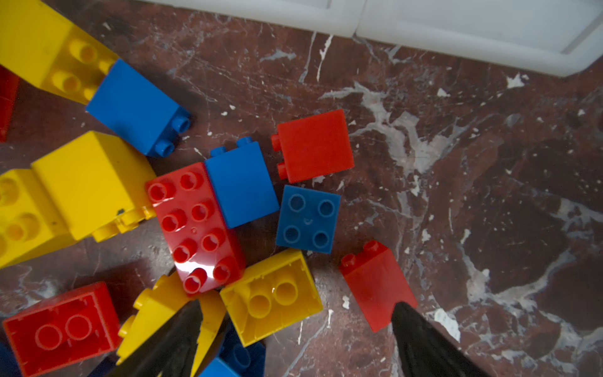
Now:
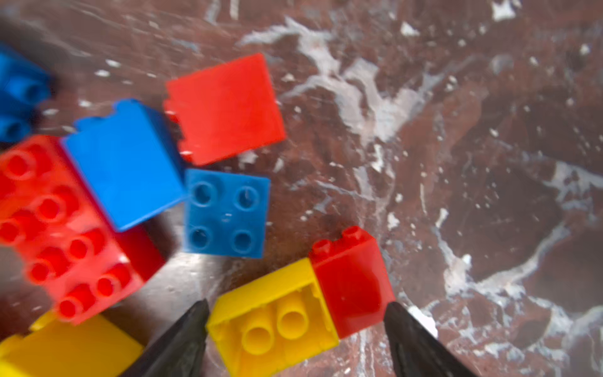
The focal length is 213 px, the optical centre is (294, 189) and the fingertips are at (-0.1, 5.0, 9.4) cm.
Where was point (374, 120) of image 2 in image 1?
[414, 157]
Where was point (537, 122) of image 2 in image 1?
[544, 166]
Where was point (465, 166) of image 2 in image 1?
[485, 197]
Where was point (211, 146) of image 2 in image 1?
[302, 170]
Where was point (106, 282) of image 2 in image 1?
[221, 268]
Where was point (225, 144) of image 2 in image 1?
[311, 169]
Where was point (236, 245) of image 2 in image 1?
[316, 242]
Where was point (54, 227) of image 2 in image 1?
[195, 226]
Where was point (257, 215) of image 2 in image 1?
[332, 221]
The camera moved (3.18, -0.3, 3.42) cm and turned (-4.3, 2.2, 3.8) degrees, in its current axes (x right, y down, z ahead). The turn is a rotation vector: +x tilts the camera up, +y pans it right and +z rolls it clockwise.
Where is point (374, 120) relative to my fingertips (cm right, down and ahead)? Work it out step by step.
Match in image 1: (414, 157)
Lens distortion: small
With the camera's turn undone = (414, 157) rotated by (4.3, -2.2, -3.8) degrees = (402, 134)
Shift in x = 402 - 374 = 28 px
Pixels from centre = 402 - 294 = 108 px
Depth = (focal length * move right - pixels from centre * move ahead) / shift = (213 * 3.18 - 108 * 3.42) / 28 = (677.34 - 369.36) / 28 = 307.98 / 28 = 11.0 cm
Right of the camera: about 4.1 cm
Down from the camera: about -3.3 cm
From the fingertips = (right, down, depth) - fingertips = (4.1, -3.3, 11.0) - (-0.1, 5.0, 9.4) = (4.2, -8.3, 1.6) cm
If I closed now, would that point be between the fingertips? no
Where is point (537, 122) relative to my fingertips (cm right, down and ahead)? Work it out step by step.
Match in image 1: (544, 166)
Lens distortion: small, but non-square pixels can throw off triangulation
Depth: about 11.4 cm
Right of the camera: about 13.1 cm
Down from the camera: about -3.4 cm
From the fingertips = (right, down, depth) - fingertips = (13.1, -3.4, 11.4) - (-0.1, 5.0, 9.4) = (13.2, -8.4, 2.0) cm
If I closed now, would that point be between the fingertips? no
